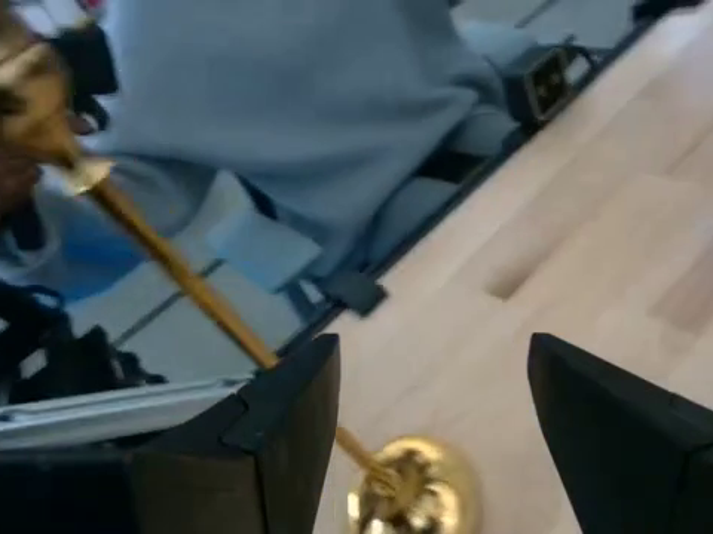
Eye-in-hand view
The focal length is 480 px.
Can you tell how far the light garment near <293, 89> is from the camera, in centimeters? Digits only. 41.9
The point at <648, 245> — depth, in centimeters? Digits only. 27.8
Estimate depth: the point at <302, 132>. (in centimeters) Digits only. 43.0
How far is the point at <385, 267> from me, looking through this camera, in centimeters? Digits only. 37.4
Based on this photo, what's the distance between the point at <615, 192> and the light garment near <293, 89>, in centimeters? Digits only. 27.3
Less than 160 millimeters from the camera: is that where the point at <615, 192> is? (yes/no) No
